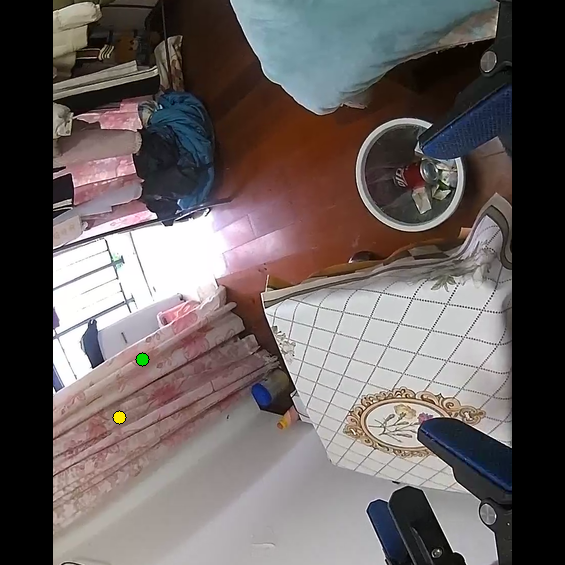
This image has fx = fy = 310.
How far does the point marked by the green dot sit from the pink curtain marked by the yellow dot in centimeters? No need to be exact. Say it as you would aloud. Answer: Twenty-nine centimetres.
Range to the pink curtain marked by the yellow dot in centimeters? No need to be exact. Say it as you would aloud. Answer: One hundred twelve centimetres.
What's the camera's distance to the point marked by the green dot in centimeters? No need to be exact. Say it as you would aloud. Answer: One hundred thirty centimetres.
